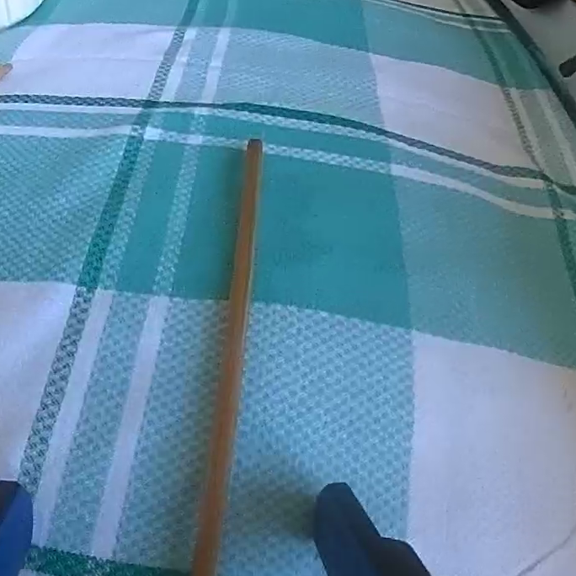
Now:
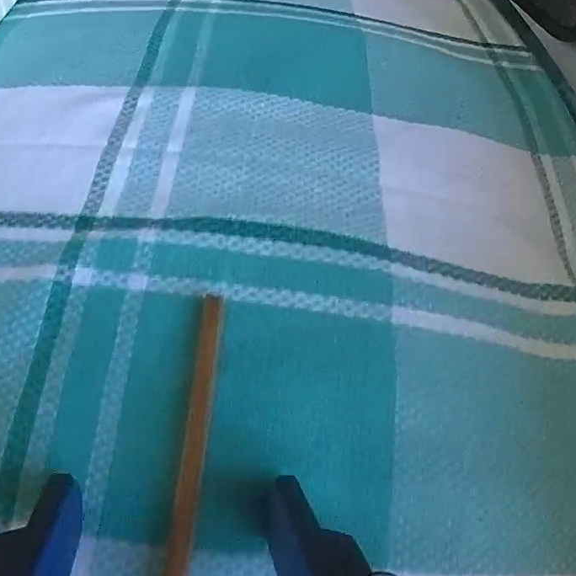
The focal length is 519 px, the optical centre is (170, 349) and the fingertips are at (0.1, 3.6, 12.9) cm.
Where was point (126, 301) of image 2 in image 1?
[187, 149]
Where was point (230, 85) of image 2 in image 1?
[257, 27]
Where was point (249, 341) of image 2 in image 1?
[284, 176]
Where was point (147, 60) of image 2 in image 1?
[189, 9]
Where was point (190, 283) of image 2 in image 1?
[236, 141]
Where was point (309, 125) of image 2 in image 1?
[321, 55]
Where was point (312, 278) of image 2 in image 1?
[328, 143]
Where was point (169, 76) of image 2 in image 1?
[208, 20]
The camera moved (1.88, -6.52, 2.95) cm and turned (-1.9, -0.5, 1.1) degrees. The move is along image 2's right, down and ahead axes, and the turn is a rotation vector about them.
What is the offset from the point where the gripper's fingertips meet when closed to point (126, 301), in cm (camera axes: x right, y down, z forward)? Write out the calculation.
In image 1: (187, 149)
Lens distortion: too large to triangulate
Estimated depth ≈ 14.7 cm
Right of the camera = (x - centre x) * depth / focal length = (126 - 170) * 14.7 / 519 = -1.2 cm
Down from the camera = (y - centre y) * depth / focal length = (301 - 349) * 14.7 / 519 = -1.4 cm
Offset = (right, down, depth) - fingertips = (-1.2, -1.4, 14.7) - (0.1, 3.6, 12.9) = (-1.3, -5.0, 1.8) cm
Between the fingers? no
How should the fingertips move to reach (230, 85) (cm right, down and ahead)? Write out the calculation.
In image 1: (257, 27)
Lens distortion: too large to triangulate
Estimated depth ≈ 19.1 cm
Right of the camera ≈ 2.4 cm
Down from the camera ≈ -10.8 cm
Offset = (right, down, depth) - fingertips = (2.4, -10.8, 19.1) - (0.1, 3.6, 12.9) = (2.3, -14.4, 6.2) cm
Between the fingers? no
